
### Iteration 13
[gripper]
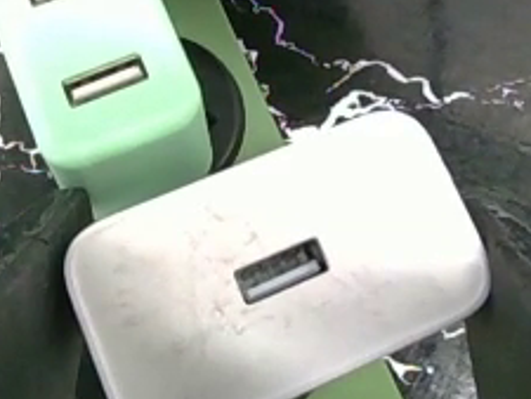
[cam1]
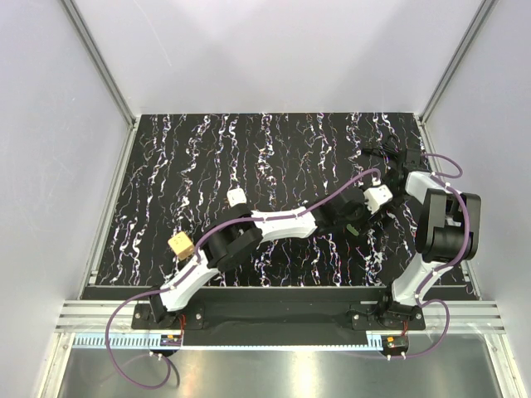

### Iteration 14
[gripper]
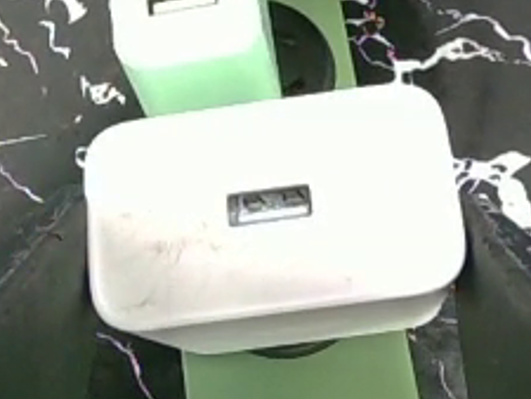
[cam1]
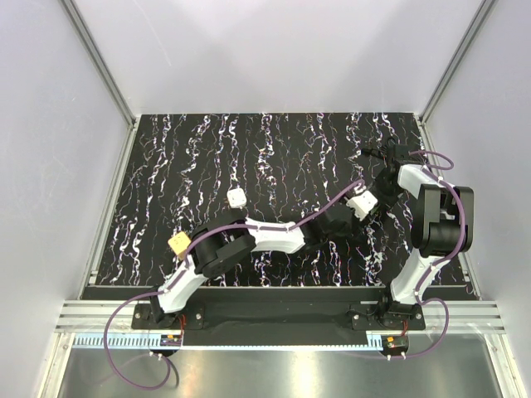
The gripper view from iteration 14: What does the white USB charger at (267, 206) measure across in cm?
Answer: ~5.2 cm
